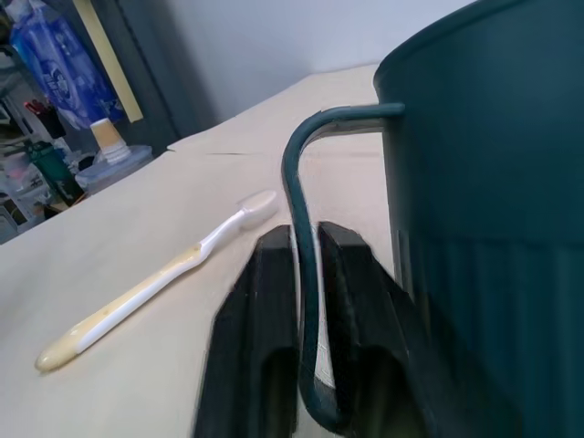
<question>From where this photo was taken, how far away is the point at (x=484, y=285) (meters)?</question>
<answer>The camera is 0.070 meters from the point at (x=484, y=285).</answer>
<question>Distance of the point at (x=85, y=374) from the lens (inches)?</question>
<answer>Roughly 7.7 inches.</answer>
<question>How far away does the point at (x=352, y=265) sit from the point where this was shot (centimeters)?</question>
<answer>Around 7.4 centimeters.</answer>
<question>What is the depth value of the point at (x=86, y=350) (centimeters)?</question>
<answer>The depth is 21.5 centimeters.</answer>
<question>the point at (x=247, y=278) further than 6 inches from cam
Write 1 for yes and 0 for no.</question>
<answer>0</answer>
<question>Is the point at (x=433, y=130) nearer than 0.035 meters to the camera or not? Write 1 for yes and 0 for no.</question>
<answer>0</answer>
